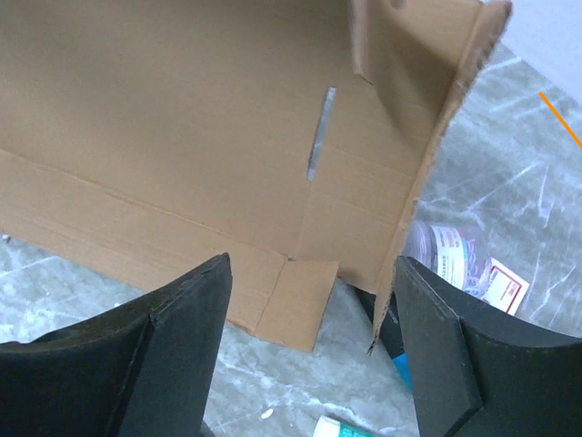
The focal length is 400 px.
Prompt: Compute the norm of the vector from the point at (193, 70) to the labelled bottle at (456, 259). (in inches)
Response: 8.2

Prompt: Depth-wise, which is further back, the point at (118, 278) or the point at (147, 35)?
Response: point at (118, 278)

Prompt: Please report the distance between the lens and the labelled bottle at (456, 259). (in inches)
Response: 10.1

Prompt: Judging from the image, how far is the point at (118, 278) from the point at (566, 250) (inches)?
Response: 14.3

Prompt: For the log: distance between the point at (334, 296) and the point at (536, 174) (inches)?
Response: 9.0

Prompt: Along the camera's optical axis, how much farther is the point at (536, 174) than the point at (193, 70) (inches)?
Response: 4.1

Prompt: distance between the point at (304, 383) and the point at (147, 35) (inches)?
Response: 9.8

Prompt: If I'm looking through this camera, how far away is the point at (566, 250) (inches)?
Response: 12.7

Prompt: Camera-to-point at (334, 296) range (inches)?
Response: 11.8

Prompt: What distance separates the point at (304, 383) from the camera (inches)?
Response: 10.9

